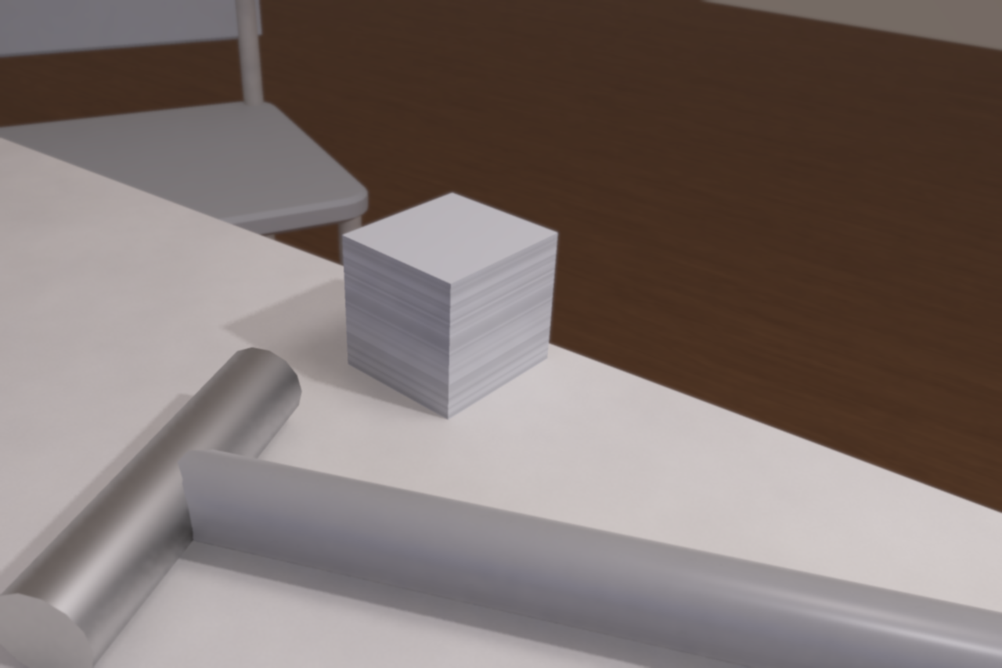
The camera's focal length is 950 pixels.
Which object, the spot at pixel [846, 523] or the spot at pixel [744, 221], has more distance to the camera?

the spot at pixel [744, 221]

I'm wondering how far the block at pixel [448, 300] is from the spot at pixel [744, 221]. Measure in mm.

2085mm

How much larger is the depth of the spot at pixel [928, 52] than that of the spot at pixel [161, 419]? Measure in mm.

3558mm

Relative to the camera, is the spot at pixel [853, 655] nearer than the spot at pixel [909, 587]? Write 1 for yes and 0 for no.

1

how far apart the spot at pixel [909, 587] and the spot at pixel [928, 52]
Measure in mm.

4145mm

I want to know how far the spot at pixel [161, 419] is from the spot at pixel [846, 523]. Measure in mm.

217mm

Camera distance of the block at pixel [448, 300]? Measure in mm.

294mm

